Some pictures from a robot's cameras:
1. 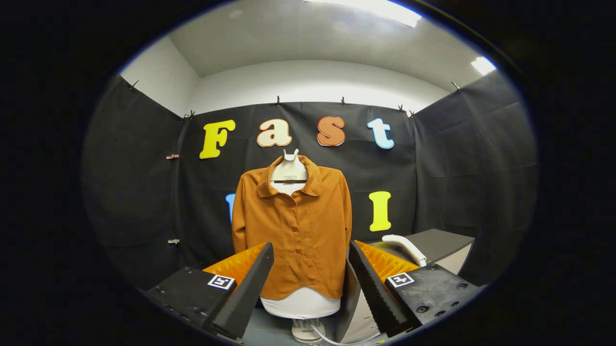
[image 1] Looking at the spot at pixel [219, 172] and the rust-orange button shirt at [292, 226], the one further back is the spot at pixel [219, 172].
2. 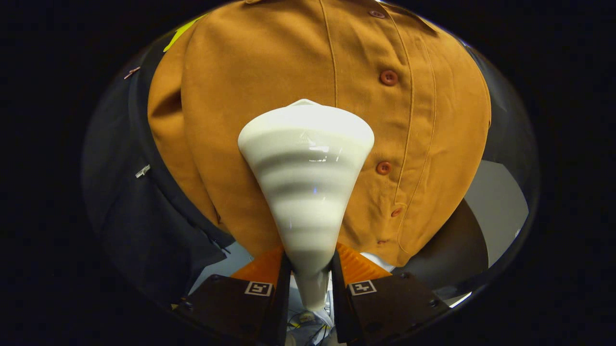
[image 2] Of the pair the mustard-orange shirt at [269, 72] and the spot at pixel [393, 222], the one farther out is the spot at pixel [393, 222].
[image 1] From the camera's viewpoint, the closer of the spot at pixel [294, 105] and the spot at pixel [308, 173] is the spot at pixel [308, 173].
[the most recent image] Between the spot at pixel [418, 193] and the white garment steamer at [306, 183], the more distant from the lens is the spot at pixel [418, 193].
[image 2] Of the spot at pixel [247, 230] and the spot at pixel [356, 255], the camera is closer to the spot at pixel [356, 255].
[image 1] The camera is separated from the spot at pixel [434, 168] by 93.8 cm.
